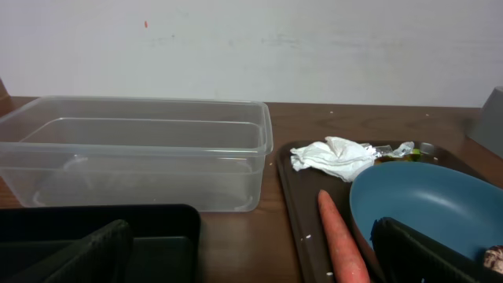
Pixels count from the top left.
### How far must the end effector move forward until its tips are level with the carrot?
about 8.8 centimetres

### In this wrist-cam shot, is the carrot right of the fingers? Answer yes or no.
yes

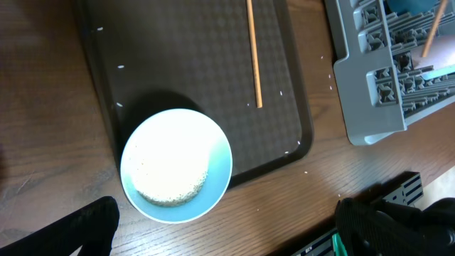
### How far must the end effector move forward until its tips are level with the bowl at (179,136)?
about 17.2 centimetres

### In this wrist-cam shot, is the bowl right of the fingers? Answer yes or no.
no

